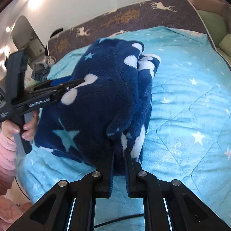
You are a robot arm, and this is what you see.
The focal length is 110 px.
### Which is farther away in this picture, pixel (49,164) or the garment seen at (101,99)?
pixel (49,164)

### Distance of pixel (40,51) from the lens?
roughly 257.2 cm

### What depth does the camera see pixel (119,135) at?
roughly 11.5 cm

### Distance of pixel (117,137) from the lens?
roughly 11.5 cm

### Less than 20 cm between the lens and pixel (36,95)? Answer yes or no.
yes

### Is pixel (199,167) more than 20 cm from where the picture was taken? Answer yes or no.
no

